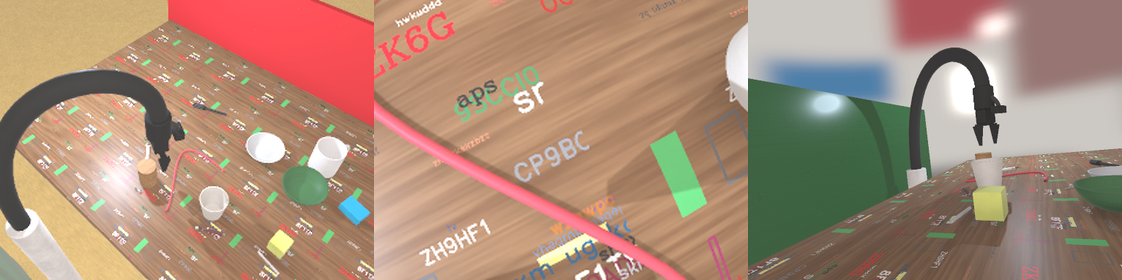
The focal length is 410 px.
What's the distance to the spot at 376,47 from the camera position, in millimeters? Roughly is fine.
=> approx. 190 millimetres
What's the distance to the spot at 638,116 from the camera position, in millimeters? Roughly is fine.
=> approx. 209 millimetres
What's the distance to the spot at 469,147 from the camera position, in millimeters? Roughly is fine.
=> approx. 195 millimetres
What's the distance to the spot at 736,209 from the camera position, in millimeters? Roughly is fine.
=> approx. 215 millimetres
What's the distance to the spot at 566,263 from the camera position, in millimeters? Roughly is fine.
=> approx. 200 millimetres
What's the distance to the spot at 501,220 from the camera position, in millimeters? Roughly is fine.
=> approx. 196 millimetres
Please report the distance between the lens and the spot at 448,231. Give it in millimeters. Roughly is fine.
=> approx. 192 millimetres
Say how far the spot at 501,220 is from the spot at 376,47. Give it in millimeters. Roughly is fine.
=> approx. 109 millimetres
